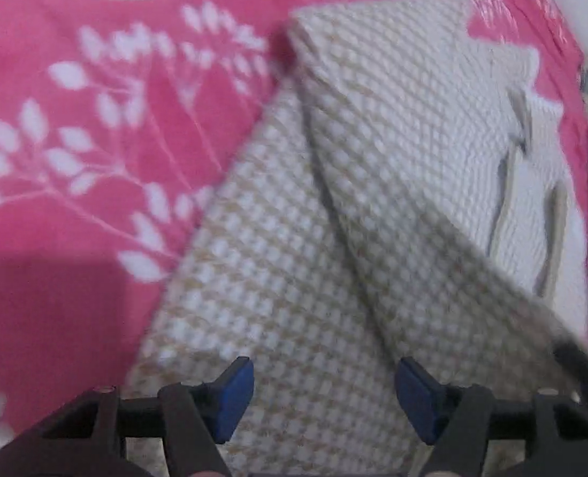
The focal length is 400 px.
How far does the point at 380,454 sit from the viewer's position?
9.54 inches

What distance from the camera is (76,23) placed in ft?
0.63

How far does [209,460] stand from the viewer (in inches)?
2.55

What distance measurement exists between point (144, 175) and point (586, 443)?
0.22m

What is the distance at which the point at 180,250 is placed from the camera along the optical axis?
21.0 centimetres

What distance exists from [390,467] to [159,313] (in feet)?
0.63

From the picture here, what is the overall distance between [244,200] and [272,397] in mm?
112

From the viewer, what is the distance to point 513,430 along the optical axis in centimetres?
7.6

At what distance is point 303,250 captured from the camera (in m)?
0.23

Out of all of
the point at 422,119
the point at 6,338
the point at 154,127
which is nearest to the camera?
the point at 6,338

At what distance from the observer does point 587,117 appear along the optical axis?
2.361 ft

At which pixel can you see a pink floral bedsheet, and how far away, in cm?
[54,84], 18.2 cm

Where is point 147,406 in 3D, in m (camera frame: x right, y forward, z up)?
(-0.036, 0.085, -0.039)

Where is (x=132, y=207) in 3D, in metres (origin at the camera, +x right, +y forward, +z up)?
(-0.086, 0.200, 0.018)

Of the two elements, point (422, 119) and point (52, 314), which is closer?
point (52, 314)

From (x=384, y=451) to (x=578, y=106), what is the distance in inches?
34.12

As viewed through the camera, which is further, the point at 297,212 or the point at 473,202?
the point at 473,202

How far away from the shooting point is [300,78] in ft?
0.81
